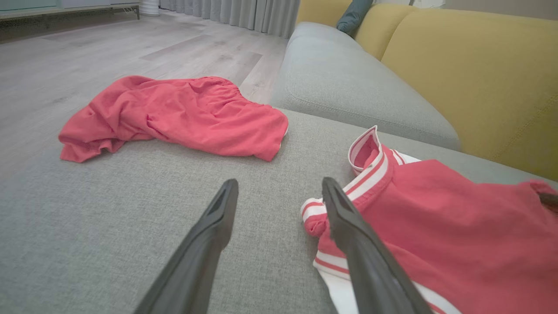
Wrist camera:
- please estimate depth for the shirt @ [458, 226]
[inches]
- 6.7in.
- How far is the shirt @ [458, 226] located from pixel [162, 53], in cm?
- 199.5cm.
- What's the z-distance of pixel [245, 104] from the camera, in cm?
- 30.9cm.
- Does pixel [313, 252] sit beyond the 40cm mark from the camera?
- Nope.
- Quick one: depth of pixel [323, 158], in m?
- 0.277m.
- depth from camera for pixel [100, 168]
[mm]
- 207mm.
